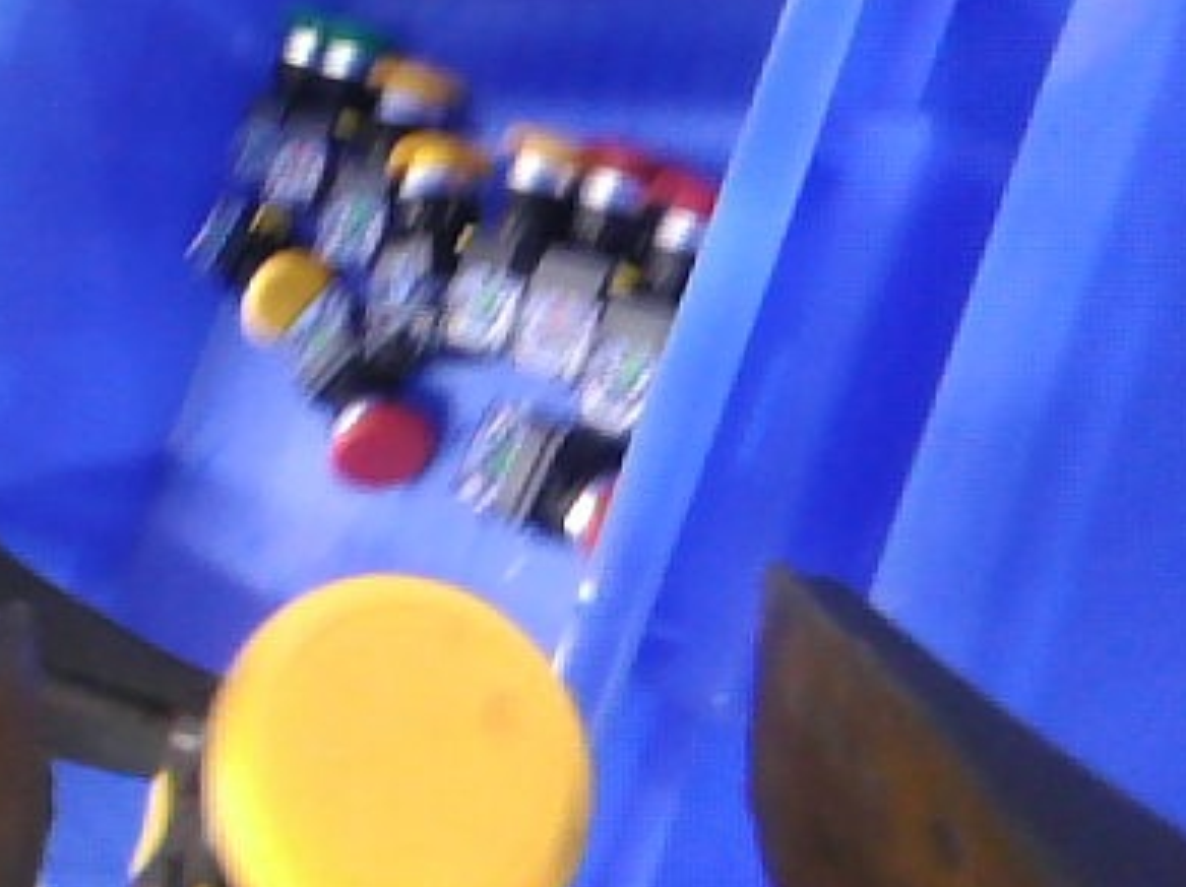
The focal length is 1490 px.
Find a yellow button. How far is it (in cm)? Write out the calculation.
Position in the image: (397, 760)
Edges: (219, 853), (572, 702)
Size in pixels = sqrt((572 - 219)^2 + (853 - 702)^2) = 384 px
Real size ≈ 3.0 cm
Distance from the camera = focal length * real size / size in pixels = 1490 * 3.0 / 384 = 11.6 cm
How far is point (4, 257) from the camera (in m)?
0.574
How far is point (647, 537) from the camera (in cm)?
21.2
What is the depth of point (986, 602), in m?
0.175
